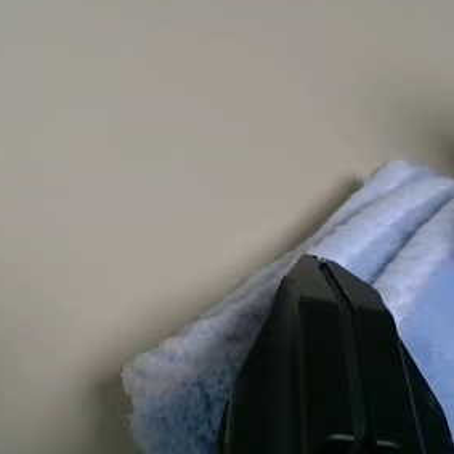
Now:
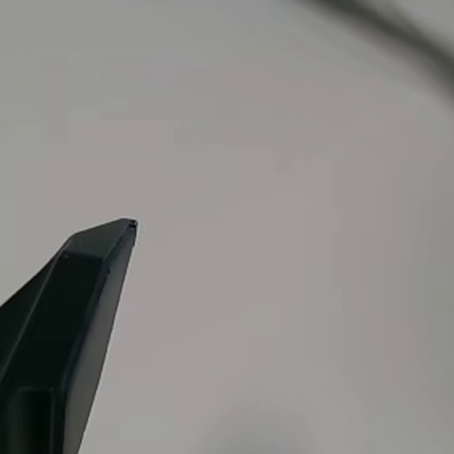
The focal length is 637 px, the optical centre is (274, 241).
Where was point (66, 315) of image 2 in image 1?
on the gripper
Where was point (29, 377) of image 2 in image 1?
on the gripper
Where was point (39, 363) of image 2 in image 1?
on the gripper
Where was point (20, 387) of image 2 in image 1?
on the gripper
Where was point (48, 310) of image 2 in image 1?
on the gripper
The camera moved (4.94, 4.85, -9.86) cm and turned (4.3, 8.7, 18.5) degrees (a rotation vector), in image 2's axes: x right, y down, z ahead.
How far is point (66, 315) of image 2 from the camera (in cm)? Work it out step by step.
In image 1: it moves with the camera, so can't triangulate
Estimated depth ≈ 8.3 cm
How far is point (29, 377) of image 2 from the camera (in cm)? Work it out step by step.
In image 1: it moves with the camera, so can't triangulate
Estimated depth ≈ 7.3 cm
